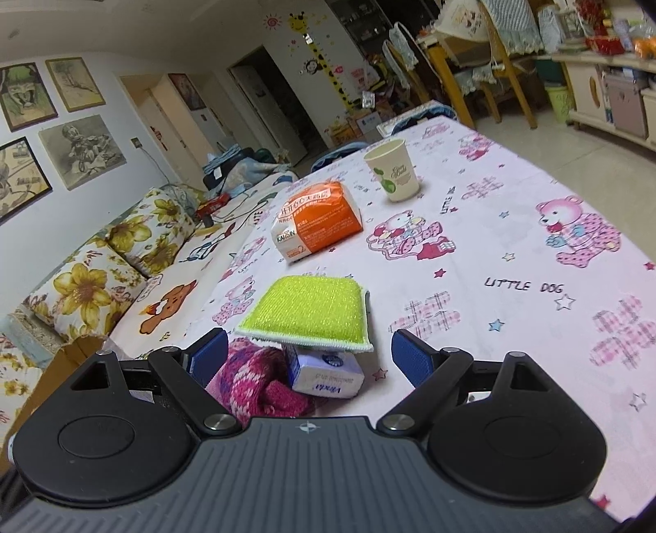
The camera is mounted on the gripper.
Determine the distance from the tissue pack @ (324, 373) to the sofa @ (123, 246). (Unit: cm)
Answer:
Roughly 133.7 cm
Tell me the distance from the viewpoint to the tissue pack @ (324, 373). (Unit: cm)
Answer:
Roughly 17.8 cm
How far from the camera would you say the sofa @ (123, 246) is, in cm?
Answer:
Roughly 119.7 cm
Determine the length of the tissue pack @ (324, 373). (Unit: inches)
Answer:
Roughly 1.9 in
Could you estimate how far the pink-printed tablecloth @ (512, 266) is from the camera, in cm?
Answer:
Roughly 21.2 cm
